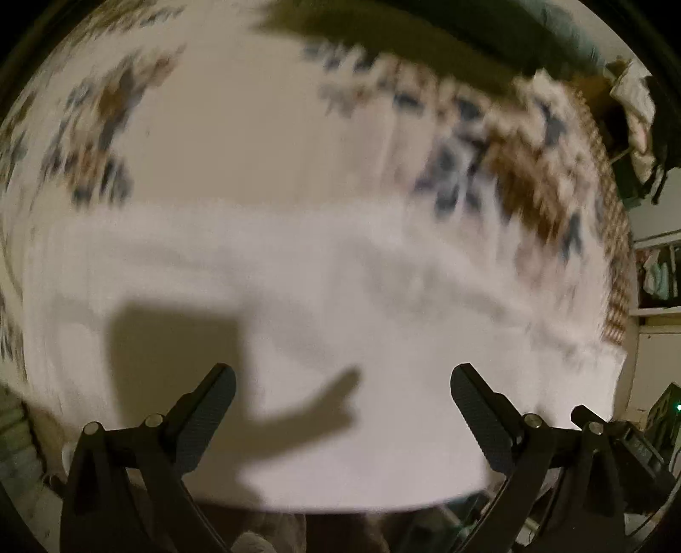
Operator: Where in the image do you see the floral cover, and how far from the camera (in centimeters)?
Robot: [238, 128], 15.7 cm
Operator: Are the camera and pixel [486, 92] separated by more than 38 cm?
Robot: no
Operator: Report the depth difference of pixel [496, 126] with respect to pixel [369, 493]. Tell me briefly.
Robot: 5.2 cm more distance.
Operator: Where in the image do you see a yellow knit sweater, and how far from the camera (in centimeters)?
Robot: I can't see the yellow knit sweater here.
